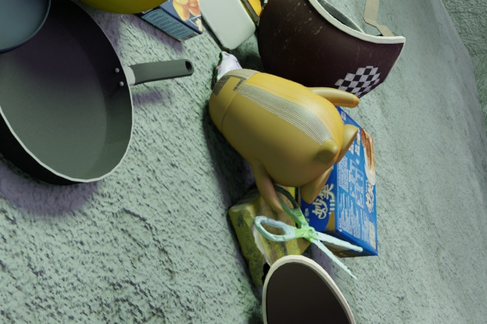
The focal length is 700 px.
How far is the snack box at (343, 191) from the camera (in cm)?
111.2
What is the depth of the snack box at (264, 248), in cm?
102.4
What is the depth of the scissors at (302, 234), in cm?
96.7
